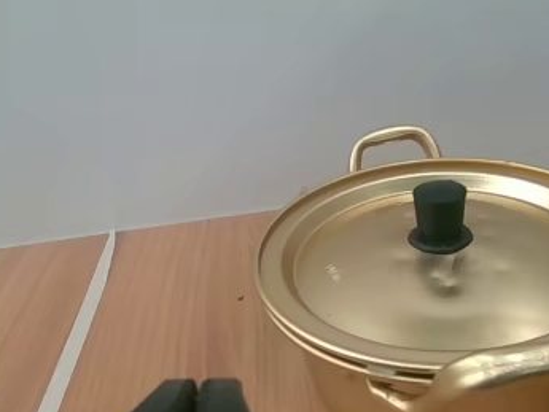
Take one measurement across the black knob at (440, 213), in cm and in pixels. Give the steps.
True size: about 3.2 cm
Edge pixels: (440, 180), (440, 253)
Apparent size = 253 - 180 = 73 px
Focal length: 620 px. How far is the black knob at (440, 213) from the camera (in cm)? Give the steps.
Distance = focal length * true size / apparent size = 620 * 3.2 / 73 = 27.2 cm
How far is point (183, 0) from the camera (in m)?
0.42
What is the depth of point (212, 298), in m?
0.41
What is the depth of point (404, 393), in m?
0.23
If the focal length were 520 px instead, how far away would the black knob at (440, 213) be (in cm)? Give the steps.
Distance = focal length * true size / apparent size = 520 * 3.2 / 73 = 22.8 cm
